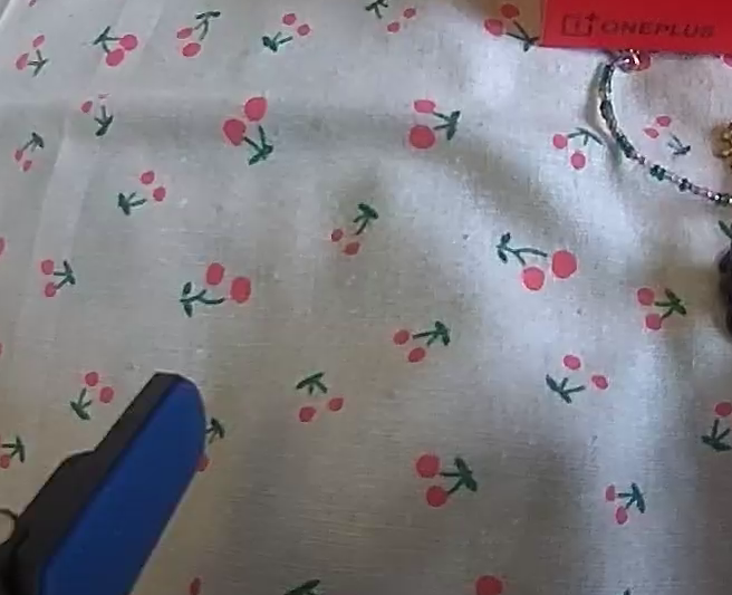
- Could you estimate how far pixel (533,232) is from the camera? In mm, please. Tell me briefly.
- Roughly 151 millimetres from the viewpoint.
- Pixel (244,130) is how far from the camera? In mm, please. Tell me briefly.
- Depth: 170 millimetres.
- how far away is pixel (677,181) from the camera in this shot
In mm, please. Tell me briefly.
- Roughly 147 millimetres from the viewpoint.
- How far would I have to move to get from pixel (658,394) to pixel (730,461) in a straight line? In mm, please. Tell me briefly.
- My estimate is 22 millimetres.
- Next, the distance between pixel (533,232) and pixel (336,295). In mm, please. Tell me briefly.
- 47 millimetres
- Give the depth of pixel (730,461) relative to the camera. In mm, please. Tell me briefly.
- Approximately 131 millimetres.
